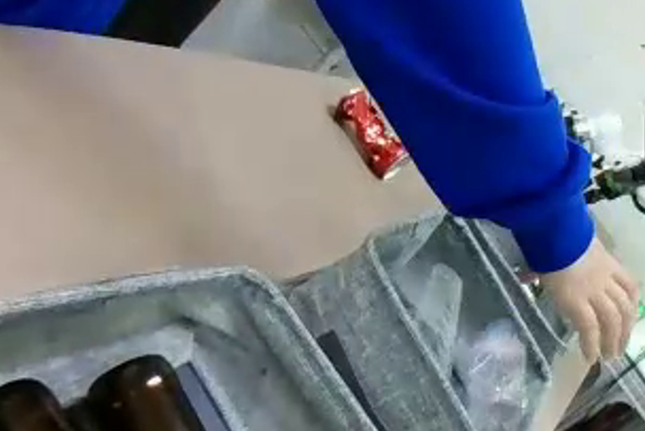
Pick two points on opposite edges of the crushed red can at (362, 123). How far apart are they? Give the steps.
Actual size ≈ 12.5 cm
Edges: (344, 96), (396, 171)
Size in the image = √((396 − 344)² + (171 − 96)²) = 91 px
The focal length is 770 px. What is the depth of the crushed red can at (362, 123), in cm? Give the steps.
Distance = focal length × actual size / size in the image = 770 × 12.5 / 91 = 105.8 cm
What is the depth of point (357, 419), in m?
0.506
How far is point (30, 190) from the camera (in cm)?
49.5
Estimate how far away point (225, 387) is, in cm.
51.8
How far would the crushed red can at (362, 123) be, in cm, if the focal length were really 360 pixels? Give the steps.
Distance = focal length × actual size / size in the image = 360 × 12.5 / 91 = 49.5 cm
